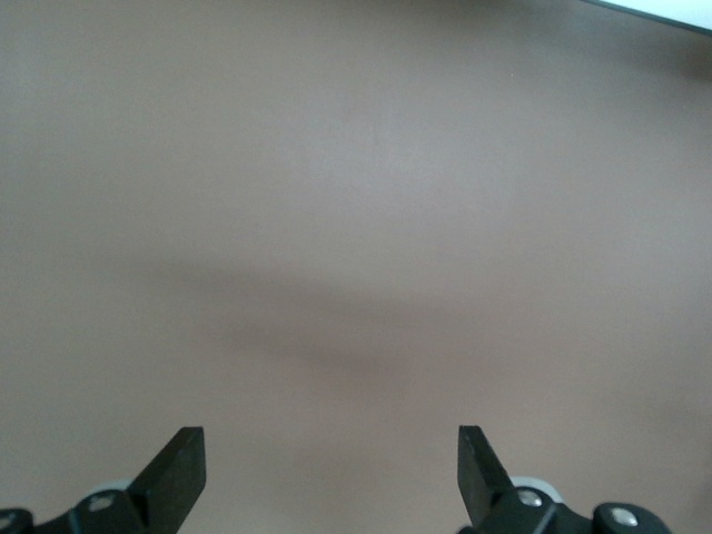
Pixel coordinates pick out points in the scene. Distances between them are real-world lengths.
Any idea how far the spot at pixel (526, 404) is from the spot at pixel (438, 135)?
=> Approximately 390 mm.
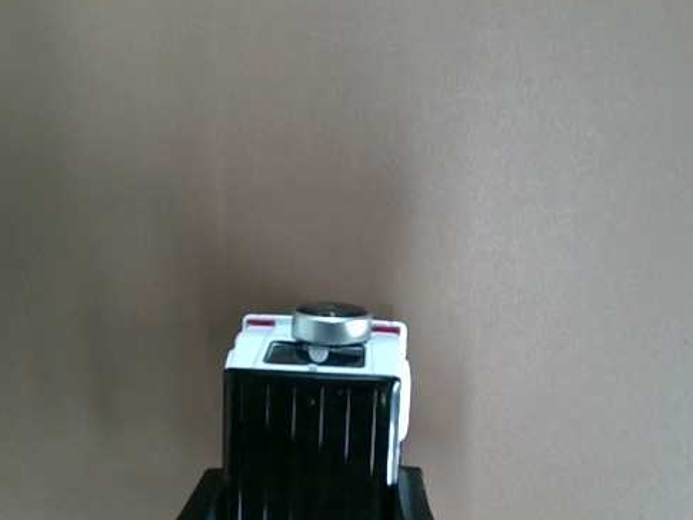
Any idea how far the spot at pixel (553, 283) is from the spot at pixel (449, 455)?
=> Approximately 63 mm.
